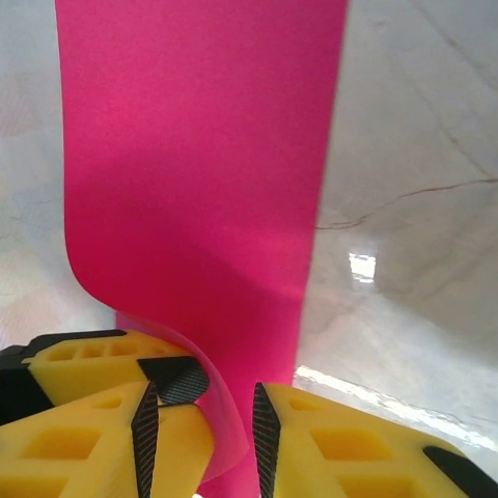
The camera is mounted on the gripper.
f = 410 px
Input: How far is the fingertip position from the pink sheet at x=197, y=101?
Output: roughly 78 mm
